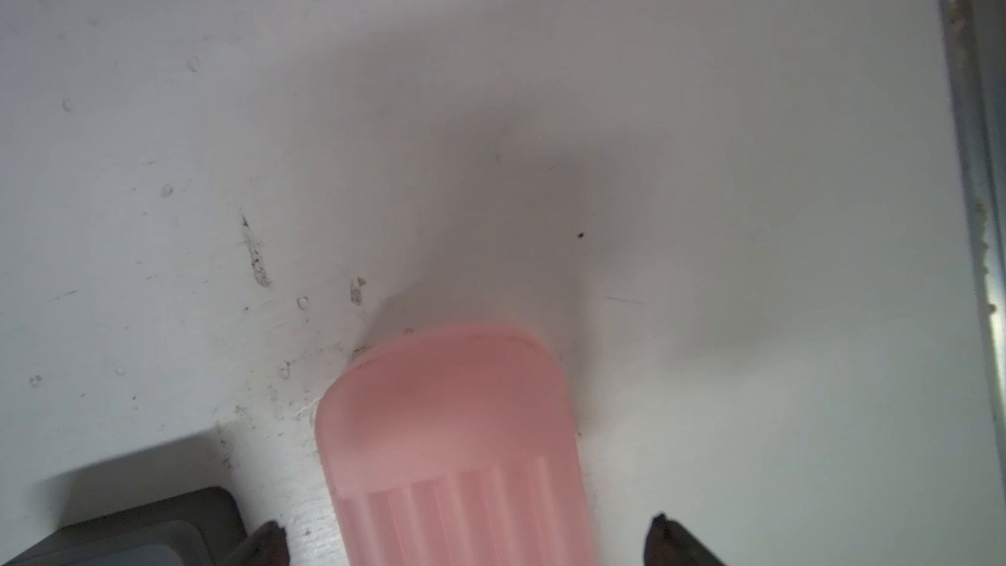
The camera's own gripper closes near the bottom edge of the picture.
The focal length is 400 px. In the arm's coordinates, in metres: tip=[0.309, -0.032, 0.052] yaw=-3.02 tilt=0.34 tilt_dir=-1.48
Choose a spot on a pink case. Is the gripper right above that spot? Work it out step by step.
Pink case: at (446, 433)
Going straight down, the gripper lands at: (466, 485)
Offset right in the image ≈ -0.006 m
Offset up in the image ≈ 0.015 m
Image right, in the arm's axes = (cos(yaw), sin(yaw)) = (cos(-3.02), sin(-3.02)) = (-0.993, -0.121)
Image up, in the arm's axes = (-sin(yaw), cos(yaw)) = (0.121, -0.993)
Move = offset right · image right + offset up · image up = -0.006 · (-0.993, -0.121) + 0.015 · (0.121, -0.993) = (0.008, -0.014) m
New position = tip + move = (0.309, -0.032) + (0.008, -0.014) = (0.317, -0.046) m
Distance to move = √(0.008² + (-0.014)²) = 0.016 m
Lined up (within 0.02 m)? 0.016 < 0.02, so yes
